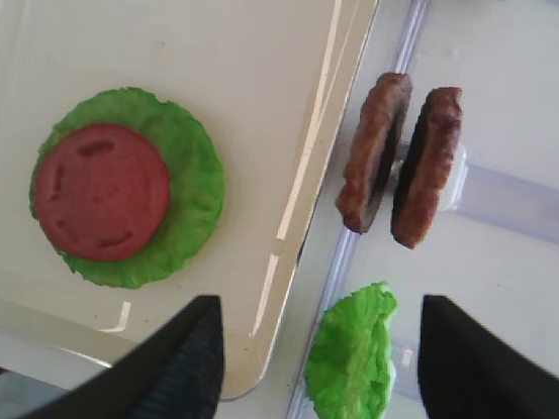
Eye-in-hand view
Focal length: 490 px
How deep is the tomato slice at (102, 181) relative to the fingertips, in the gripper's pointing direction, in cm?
18.8 cm
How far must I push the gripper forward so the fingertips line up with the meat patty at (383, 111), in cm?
13.6 cm
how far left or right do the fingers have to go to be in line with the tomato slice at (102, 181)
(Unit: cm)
13.2 cm left
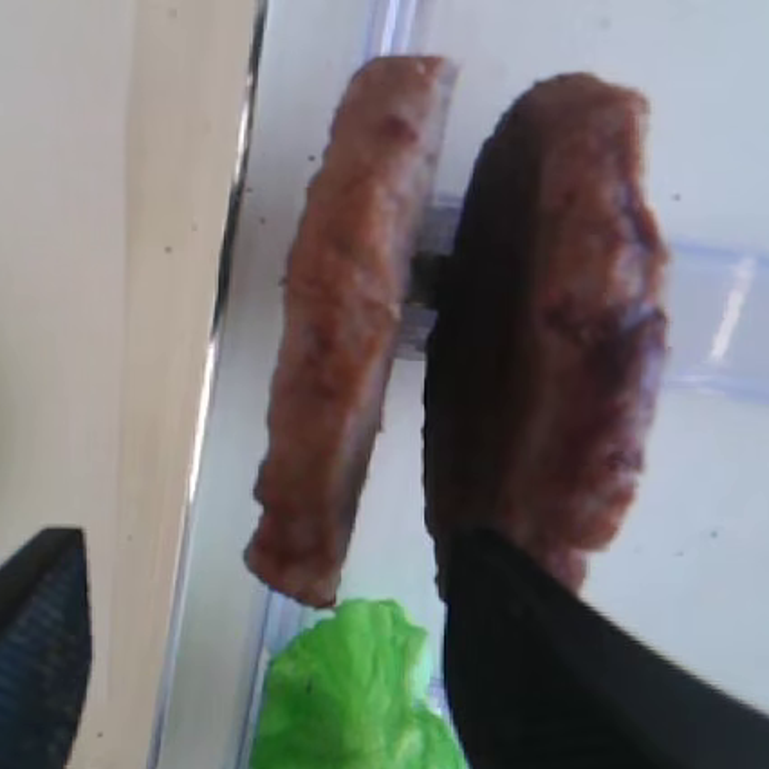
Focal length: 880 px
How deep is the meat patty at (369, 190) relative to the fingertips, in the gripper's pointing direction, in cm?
1.3 cm
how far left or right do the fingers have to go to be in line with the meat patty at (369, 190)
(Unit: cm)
1.4 cm right
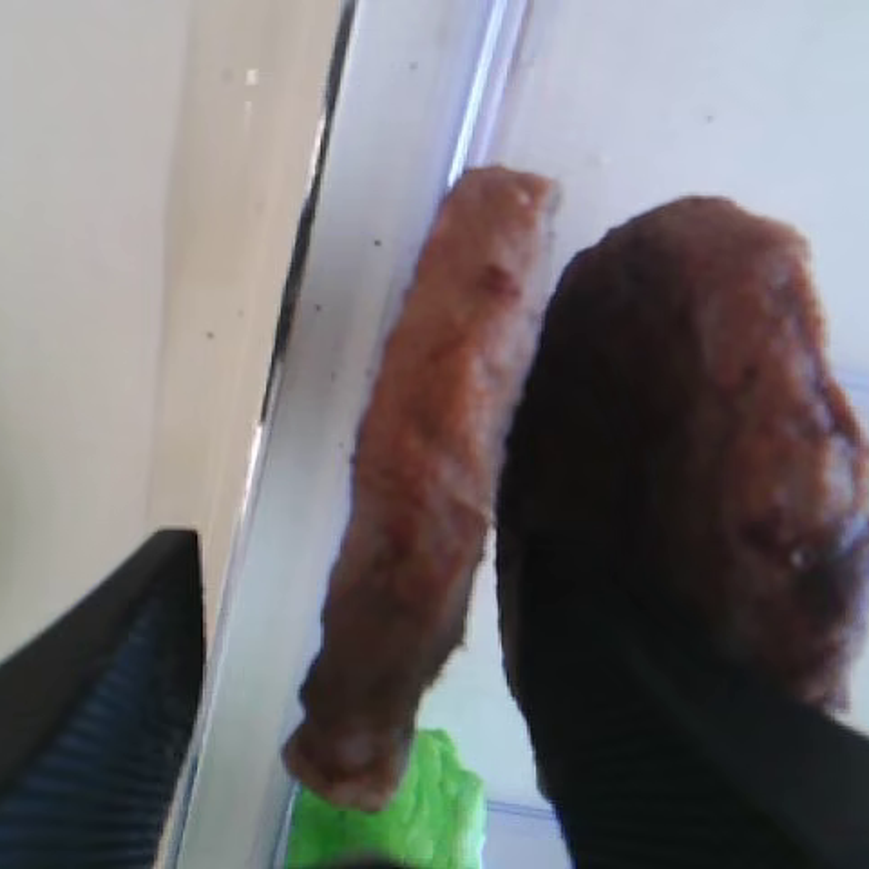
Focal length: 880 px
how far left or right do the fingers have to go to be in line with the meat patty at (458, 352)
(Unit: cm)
1.0 cm right
